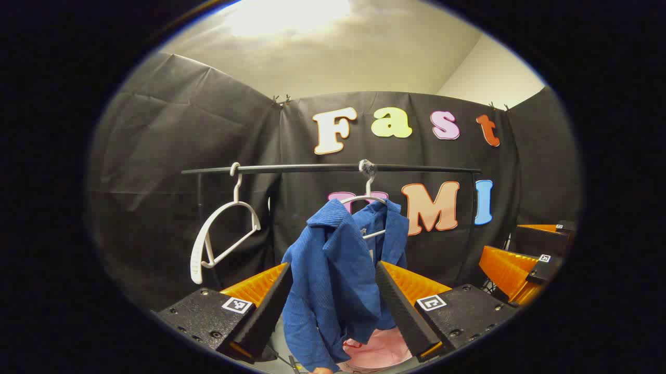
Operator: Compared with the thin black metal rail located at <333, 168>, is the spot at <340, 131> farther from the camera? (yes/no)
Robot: yes
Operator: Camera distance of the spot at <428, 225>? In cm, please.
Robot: 70.7cm
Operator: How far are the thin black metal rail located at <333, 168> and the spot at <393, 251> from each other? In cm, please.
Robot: 25.8cm
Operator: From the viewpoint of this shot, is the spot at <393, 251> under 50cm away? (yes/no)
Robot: yes
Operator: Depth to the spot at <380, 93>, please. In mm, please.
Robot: 884mm
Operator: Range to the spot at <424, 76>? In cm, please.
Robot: 137.0cm
